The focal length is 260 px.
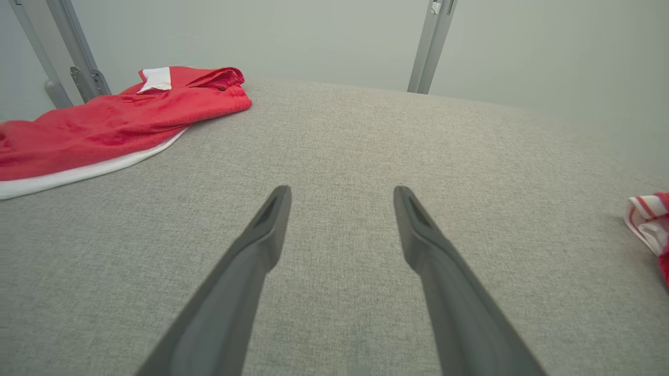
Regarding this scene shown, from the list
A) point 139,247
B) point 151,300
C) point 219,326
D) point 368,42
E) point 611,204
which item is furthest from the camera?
point 368,42

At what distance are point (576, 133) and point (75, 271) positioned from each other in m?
0.59

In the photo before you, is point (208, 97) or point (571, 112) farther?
point (571, 112)

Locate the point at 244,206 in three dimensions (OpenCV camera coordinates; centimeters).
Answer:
(-7.7, 2.3, 21.4)

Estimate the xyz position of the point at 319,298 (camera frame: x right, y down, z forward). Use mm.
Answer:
(-11, 80, 168)

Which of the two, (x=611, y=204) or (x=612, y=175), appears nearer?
(x=611, y=204)

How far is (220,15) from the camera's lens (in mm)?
667

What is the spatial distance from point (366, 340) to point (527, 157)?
0.28 meters

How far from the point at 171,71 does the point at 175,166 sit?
0.24 m

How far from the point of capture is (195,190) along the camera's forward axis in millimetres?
222

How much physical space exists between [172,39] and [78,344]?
821 mm

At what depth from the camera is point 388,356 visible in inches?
5.93

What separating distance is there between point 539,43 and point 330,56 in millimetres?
566

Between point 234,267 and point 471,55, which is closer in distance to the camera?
point 234,267

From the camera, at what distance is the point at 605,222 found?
22.8cm

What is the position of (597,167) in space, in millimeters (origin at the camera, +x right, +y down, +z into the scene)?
(318, -13, 298)

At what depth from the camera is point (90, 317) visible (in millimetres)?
149

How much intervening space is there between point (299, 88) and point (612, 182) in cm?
42.6

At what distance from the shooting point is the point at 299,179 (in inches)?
9.43

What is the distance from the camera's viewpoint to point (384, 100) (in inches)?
15.84

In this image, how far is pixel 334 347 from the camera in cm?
15.2

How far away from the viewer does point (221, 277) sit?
65 mm

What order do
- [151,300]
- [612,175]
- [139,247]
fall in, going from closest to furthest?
[151,300] → [139,247] → [612,175]
